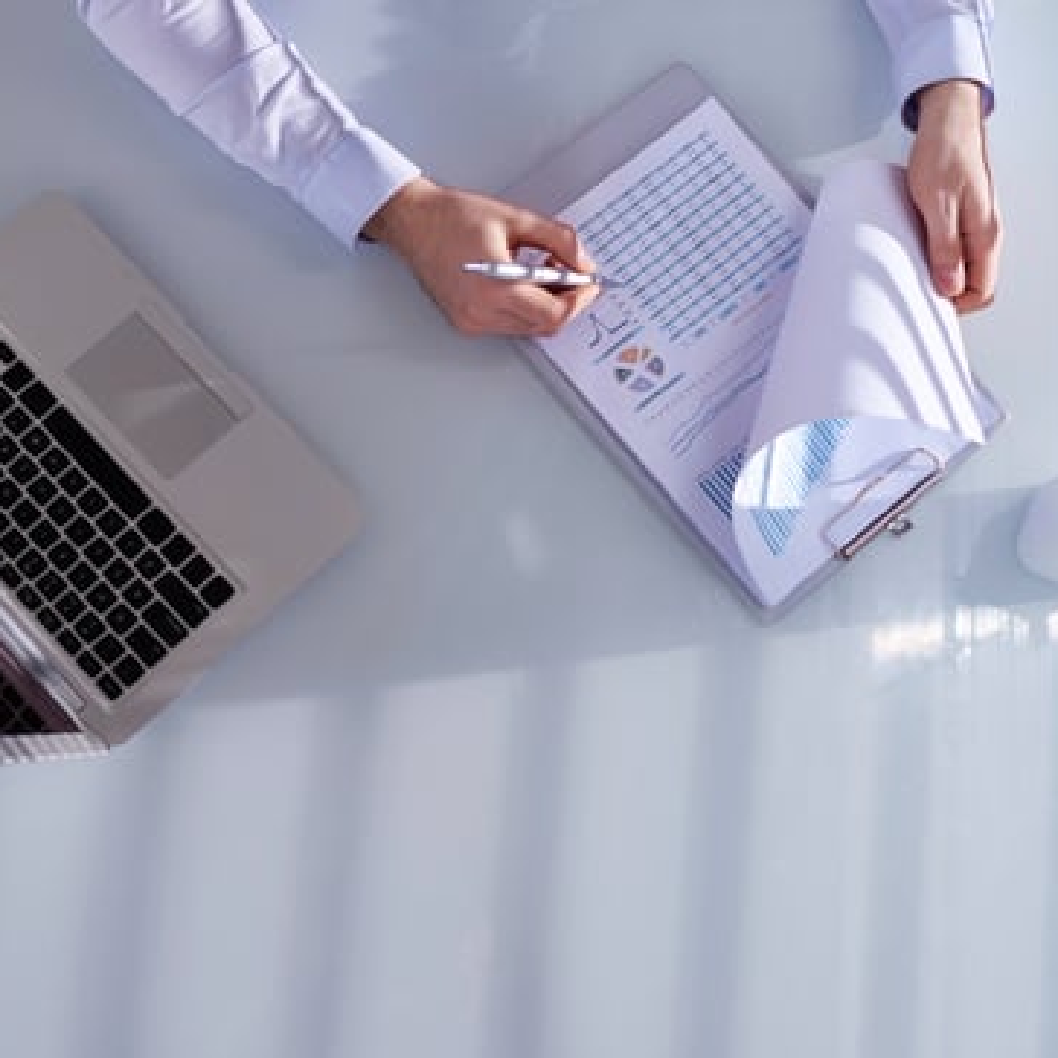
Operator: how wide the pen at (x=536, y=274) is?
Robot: Looks like 1.1 cm.
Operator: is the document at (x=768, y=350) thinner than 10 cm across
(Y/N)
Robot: N
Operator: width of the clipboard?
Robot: Just about 21.2 cm.
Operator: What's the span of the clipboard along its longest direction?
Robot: close to 33.5 cm
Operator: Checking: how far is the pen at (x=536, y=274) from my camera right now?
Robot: 119.6 cm.
